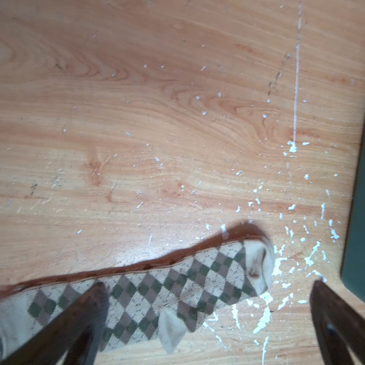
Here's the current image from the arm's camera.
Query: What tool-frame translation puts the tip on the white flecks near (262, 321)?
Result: Right: 8.2 cm, down: 21.4 cm, forward: 11.1 cm
